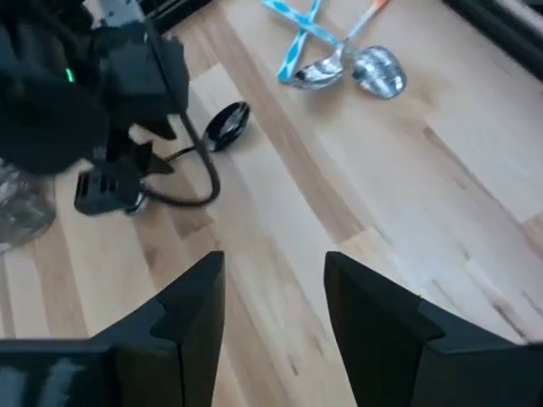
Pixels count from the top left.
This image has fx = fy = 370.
<question>For this image, determine the depth of the surface at (204, 44). Roughly is fine.</question>
<answer>18 inches</answer>
<question>For this image, determine the depth of the surface at (337, 214). Roughly is fine.</question>
<answer>13 inches</answer>
<question>For this image, determine the depth of the surface at (408, 67). Roughly is fine.</question>
<answer>15 inches</answer>
<question>For this image, determine the depth of the surface at (498, 86). Roughly is fine.</question>
<answer>14 inches</answer>
<question>For this image, determine the depth of the surface at (131, 36). Roughly is fine.</question>
<answer>11 inches</answer>
